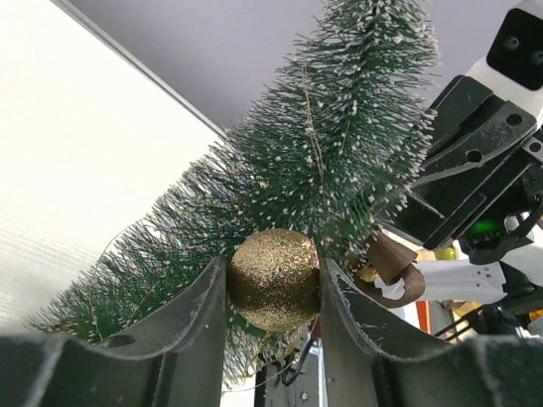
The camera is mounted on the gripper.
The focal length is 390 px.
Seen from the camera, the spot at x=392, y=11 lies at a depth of 6.1in.
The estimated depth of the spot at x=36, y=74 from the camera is 17.0in.
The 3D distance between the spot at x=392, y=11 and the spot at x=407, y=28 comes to 0.4in.
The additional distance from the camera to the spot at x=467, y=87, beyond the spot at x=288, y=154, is 2.5in.
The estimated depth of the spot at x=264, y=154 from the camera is 6.8in.
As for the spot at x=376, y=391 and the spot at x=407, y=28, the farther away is the spot at x=407, y=28.
